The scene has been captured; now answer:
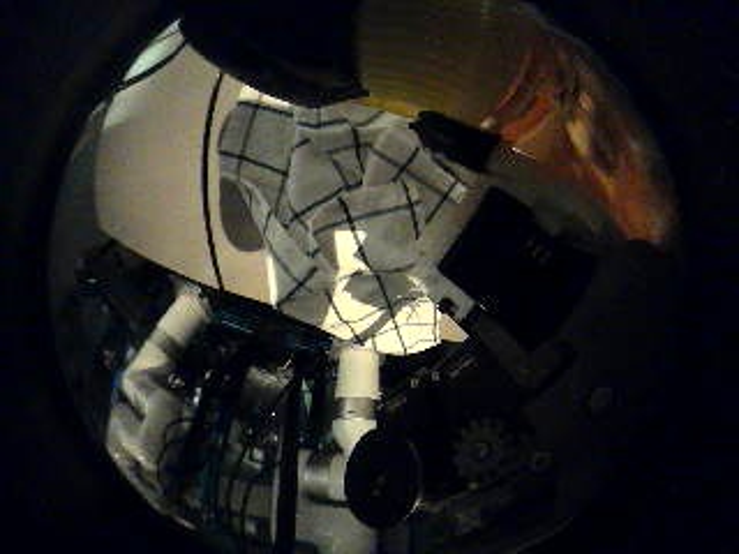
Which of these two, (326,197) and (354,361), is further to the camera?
(354,361)

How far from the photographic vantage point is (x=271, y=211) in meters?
0.116

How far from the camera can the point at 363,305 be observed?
192 mm

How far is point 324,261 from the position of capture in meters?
0.135

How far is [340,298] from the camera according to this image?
184mm

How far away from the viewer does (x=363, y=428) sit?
0.259 metres

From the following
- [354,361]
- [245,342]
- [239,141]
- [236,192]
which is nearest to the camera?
[239,141]

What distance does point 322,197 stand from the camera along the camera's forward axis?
147 millimetres

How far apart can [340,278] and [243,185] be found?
5.58 inches

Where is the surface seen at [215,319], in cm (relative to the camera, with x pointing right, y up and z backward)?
(-43.5, -13.4, -39.1)

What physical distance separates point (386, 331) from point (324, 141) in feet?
0.757

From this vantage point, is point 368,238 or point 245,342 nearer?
point 368,238

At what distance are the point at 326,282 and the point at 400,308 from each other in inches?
4.25

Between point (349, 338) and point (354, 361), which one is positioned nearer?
point (349, 338)

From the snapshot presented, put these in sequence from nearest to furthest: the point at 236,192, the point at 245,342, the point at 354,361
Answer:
the point at 236,192
the point at 354,361
the point at 245,342

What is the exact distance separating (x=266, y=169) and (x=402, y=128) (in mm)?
135

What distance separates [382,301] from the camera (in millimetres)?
195

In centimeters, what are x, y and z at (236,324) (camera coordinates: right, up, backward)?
(-35.6, -14.0, -39.5)

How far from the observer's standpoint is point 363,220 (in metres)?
0.146

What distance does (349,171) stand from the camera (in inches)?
5.42

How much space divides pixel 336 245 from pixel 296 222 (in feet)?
0.147

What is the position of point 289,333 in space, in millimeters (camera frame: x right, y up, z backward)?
(-191, -149, -396)

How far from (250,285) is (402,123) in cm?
28.0
